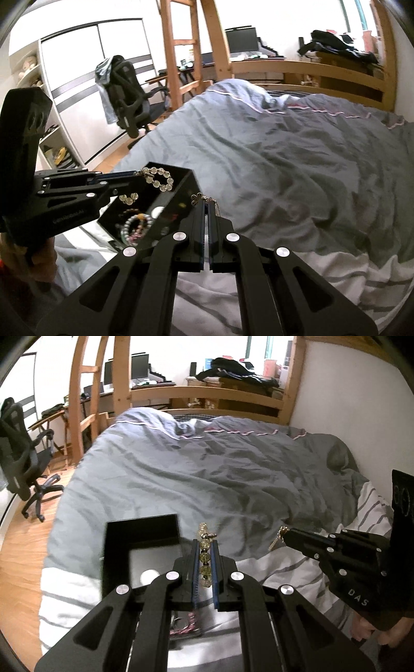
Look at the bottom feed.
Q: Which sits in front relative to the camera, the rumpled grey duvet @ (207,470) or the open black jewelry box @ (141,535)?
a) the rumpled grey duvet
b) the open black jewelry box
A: b
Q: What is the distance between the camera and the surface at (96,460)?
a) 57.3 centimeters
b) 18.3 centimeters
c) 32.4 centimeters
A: c
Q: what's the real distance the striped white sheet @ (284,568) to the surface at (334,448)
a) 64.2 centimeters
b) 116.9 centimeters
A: a
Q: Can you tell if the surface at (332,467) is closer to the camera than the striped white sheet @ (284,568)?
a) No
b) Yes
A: a
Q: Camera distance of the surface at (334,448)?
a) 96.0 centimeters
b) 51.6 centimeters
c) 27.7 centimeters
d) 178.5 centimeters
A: b
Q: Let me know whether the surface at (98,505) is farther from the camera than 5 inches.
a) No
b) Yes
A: b
